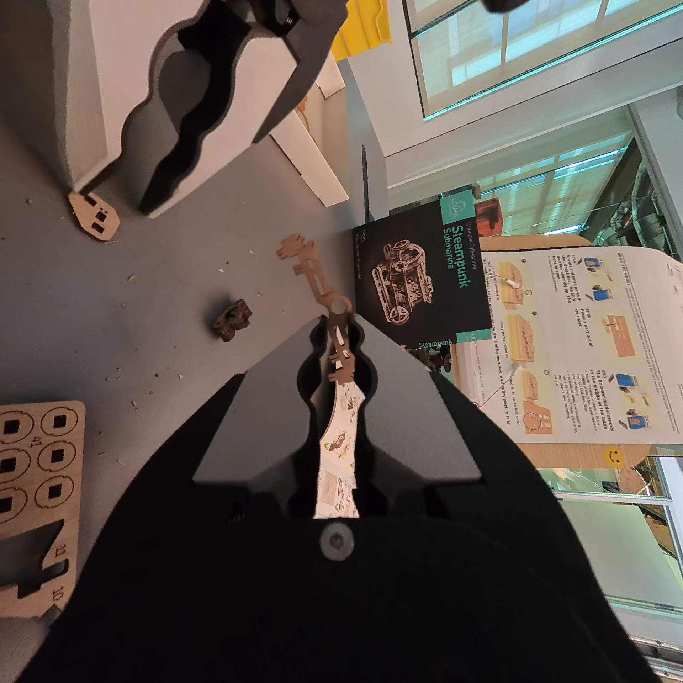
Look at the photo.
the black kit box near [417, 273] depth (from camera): 0.4 m.
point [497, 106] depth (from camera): 2.8 m.
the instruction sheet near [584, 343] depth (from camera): 0.4 m.
